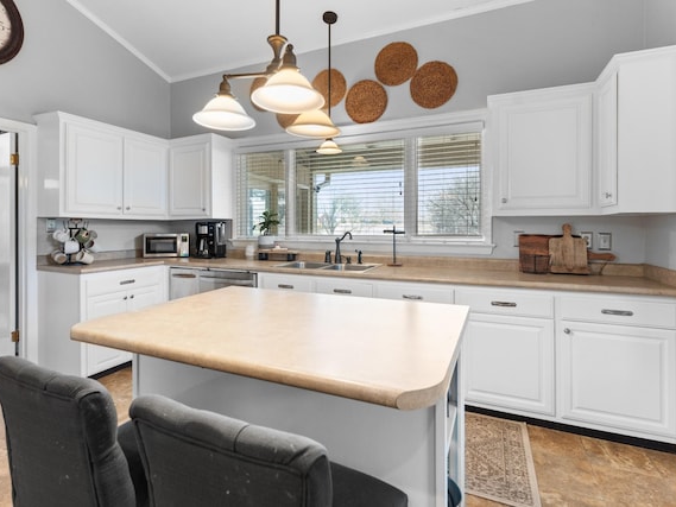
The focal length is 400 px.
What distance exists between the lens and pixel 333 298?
1.85m

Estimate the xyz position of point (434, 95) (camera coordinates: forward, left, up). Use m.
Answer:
(3.37, -0.81, 1.33)

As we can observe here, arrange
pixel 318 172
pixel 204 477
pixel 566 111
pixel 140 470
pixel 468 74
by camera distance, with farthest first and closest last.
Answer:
1. pixel 318 172
2. pixel 468 74
3. pixel 566 111
4. pixel 140 470
5. pixel 204 477

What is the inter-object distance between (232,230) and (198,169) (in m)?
0.74

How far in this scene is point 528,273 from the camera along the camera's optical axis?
287 centimetres

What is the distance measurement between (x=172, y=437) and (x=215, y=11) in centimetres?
379

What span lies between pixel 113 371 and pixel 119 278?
804 millimetres

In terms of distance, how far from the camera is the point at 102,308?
315cm

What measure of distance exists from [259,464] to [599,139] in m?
2.80

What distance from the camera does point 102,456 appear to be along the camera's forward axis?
817mm

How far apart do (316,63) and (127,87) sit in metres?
1.98

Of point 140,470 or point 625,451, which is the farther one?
point 625,451

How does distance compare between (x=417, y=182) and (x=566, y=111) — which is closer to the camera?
(x=566, y=111)

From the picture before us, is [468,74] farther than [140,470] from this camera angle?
Yes

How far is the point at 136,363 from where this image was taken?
4.57 feet

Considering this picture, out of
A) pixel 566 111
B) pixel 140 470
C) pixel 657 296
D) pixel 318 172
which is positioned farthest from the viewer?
pixel 318 172

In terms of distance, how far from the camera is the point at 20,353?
324 cm

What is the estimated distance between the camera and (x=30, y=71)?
3.22 metres

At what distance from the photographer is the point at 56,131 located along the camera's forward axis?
3138mm

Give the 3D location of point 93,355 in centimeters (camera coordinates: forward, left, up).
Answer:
(311, 195, -81)

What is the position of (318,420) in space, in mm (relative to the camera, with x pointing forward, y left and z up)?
(1128, 55, -476)

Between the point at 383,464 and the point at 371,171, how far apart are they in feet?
9.71

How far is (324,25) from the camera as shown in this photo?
353 cm
